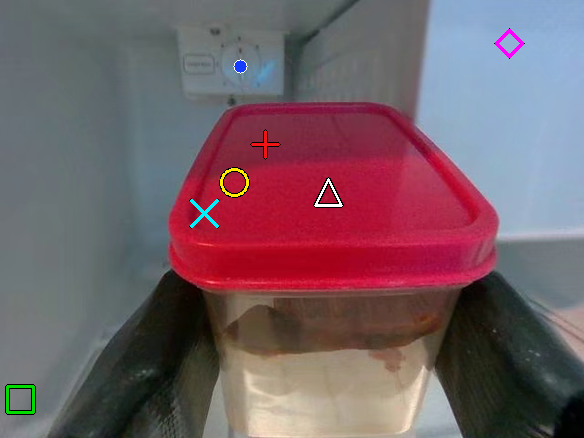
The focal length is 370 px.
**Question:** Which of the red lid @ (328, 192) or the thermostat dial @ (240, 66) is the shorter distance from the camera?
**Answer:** The red lid.

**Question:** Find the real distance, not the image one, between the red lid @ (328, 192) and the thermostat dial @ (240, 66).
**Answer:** 29.2 centimetres.

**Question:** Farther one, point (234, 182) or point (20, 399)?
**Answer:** Point (20, 399).

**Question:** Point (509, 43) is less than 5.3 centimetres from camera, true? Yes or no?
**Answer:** No.

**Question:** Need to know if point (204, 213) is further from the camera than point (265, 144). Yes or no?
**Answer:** No.

